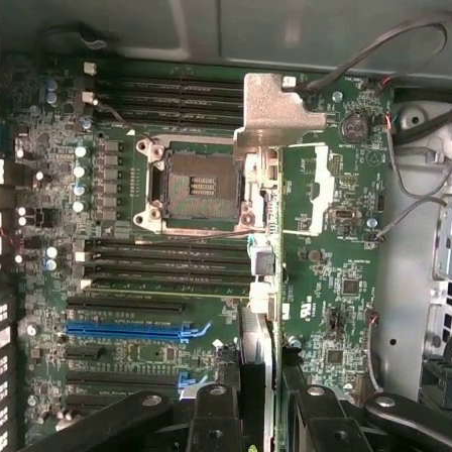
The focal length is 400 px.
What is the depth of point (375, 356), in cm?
34.1
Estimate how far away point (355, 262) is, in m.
0.316
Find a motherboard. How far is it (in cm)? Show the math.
Pixel: (164, 246)
Edge pixels: (12, 248), (377, 267)
Apparent span = √((377 - 12)² + (267 - 248)²) = 365 px
True span ≈ 28.5 cm
Distance from the camera = focal length · true span / apparent span = 400 · 28.5 / 365 = 31.2 cm
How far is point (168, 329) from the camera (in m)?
0.315
